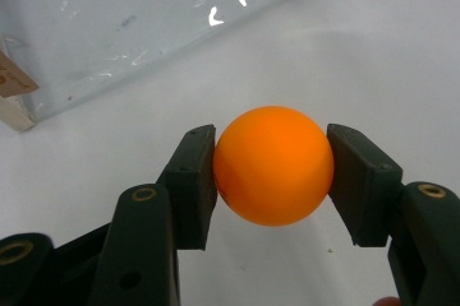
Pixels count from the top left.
Toward the orange ball at (x=272, y=153), how far does the small tag at (x=9, y=82) need to go in each camera direction: left/right, up/down, forward/back? Use cm. Roughly is fine. Use signs: + is right and up and forward. 13, -4, -5
Does the width of the orange ball exceed 7 cm? no
